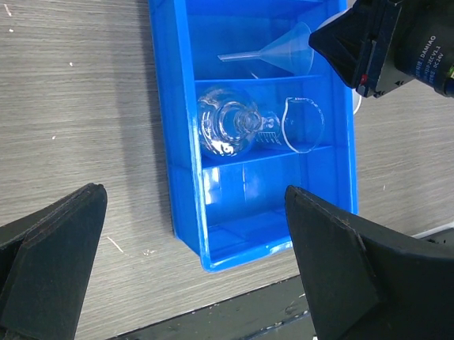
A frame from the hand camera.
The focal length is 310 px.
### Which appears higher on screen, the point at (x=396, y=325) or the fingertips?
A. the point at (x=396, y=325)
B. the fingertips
B

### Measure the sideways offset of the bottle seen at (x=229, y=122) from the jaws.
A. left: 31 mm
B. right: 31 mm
B

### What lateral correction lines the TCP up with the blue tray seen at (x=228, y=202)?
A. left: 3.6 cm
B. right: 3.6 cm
B

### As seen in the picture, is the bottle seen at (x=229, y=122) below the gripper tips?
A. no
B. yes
A

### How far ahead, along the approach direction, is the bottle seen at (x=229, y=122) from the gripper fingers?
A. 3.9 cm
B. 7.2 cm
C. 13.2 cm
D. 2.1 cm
C

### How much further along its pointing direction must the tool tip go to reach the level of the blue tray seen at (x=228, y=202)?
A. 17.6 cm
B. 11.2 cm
B

